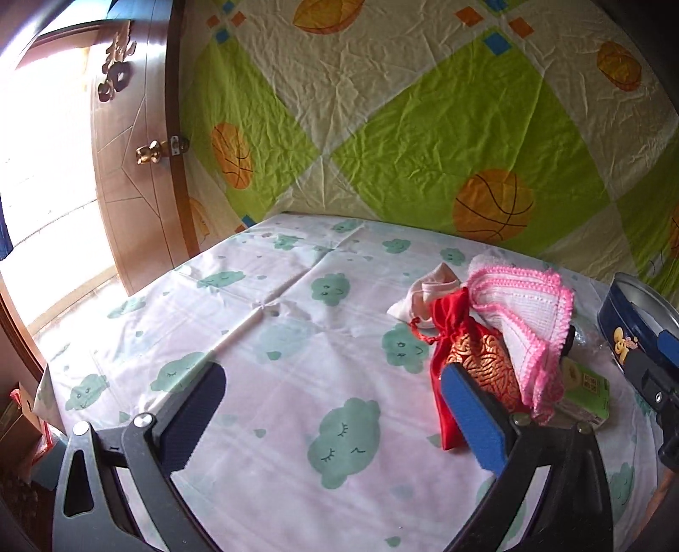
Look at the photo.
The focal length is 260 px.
Range to point (397, 91)? A rough figure will do.
321 millimeters.
How long would a straight line from point (139, 326) to point (397, 91) be? A rough figure will do.
504 millimeters.
Please tell me the depth of point (405, 381) as seen from the camera. A rough figure will do.
195 millimeters.
Guess how far point (363, 501) is from the lens. A rough figure will do.
116 millimeters.
Give me the depth of point (426, 339). A rough figure will do.
222 millimeters.
